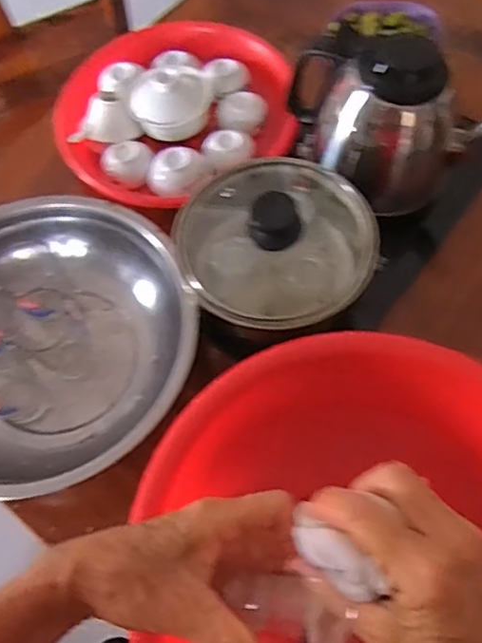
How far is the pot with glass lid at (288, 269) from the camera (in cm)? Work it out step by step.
Endpoints: (189, 282), (374, 214)
Physical span ~ 17.1 cm
Apparent span = sqrt((374 - 189)**2 + (282 - 214)**2) = 197 px
Focal length ~ 590 px
Distance from the camera = focal length * physical span / apparent span = 590 * 17.1 / 197 = 51.2 cm
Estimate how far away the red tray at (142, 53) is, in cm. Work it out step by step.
Endpoints: (51, 121), (296, 121)
Physical span ~ 26.2 cm
Apparent span = 296 - 51 = 245 px
Distance from the camera = focal length * physical span / apparent span = 590 * 26.2 / 245 = 63.1 cm
